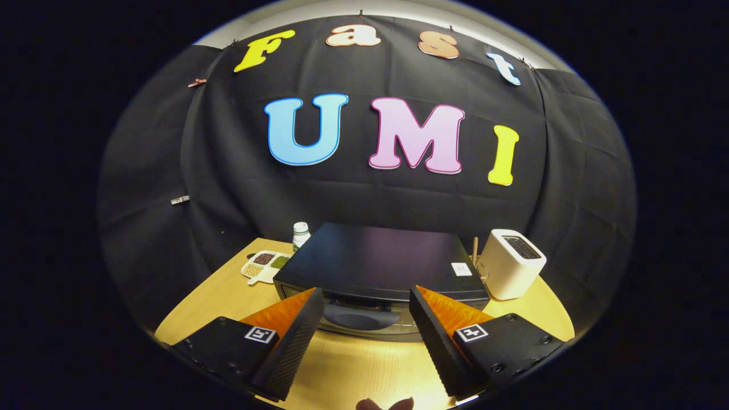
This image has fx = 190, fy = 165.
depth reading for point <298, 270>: 275 millimetres
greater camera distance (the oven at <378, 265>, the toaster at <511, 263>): the toaster
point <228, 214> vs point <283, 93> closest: point <283, 93>
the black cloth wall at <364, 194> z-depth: 696 millimetres
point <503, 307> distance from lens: 338 millimetres
